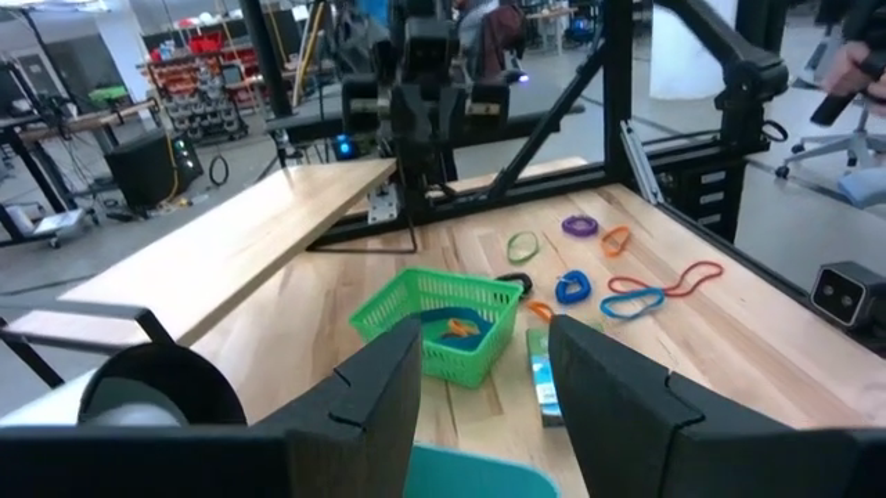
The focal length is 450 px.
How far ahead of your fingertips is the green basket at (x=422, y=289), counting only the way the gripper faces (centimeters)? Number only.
38.6

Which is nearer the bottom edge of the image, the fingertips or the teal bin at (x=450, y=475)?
the teal bin at (x=450, y=475)

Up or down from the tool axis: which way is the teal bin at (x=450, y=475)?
down

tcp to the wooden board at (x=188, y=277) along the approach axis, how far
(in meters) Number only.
0.275

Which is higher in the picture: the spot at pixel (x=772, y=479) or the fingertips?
the fingertips

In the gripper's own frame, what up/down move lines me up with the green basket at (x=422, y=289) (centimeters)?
down by 16.5

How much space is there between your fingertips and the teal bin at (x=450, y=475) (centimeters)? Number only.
22.7

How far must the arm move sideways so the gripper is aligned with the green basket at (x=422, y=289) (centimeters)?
left by 4.0

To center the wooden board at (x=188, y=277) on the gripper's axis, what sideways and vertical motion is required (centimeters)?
left by 24.5, down by 10.3

